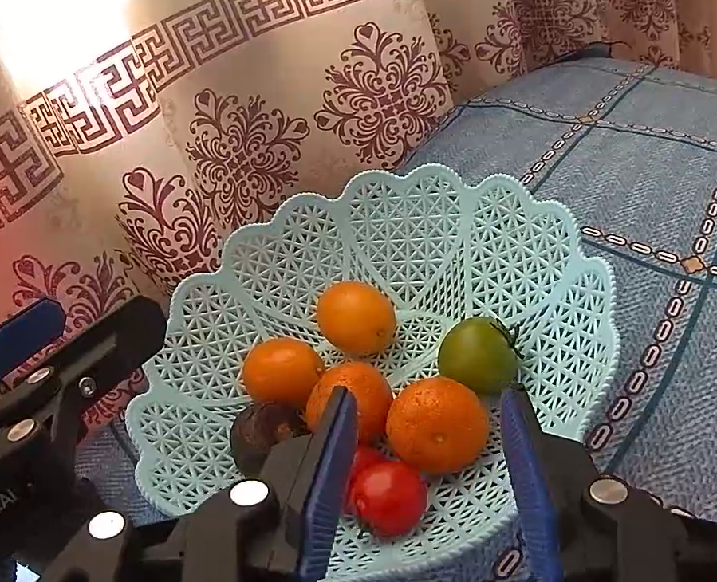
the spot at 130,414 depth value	7.9 inches
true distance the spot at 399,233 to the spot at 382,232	0.4 inches
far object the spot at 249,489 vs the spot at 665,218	The spot at 665,218
